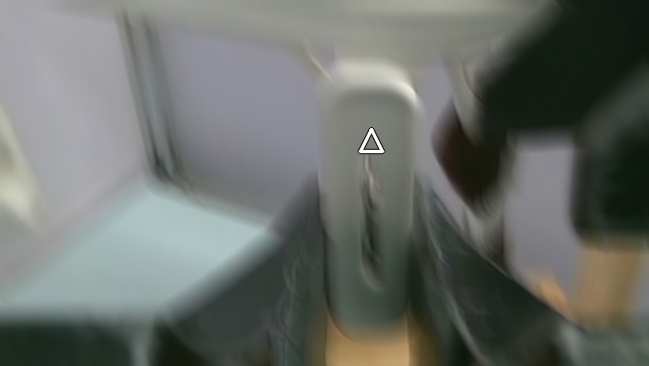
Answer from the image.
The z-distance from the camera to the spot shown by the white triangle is 10.7 cm.
